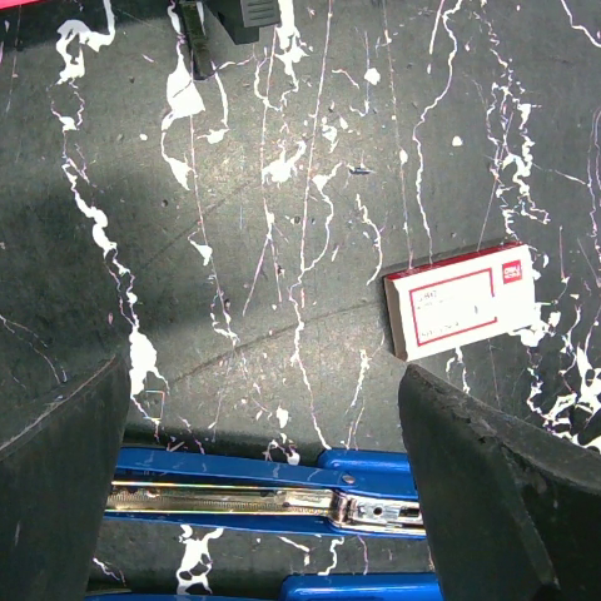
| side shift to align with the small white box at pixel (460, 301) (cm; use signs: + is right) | 8.9 |
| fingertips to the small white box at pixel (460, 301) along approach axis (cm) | 7.5 |
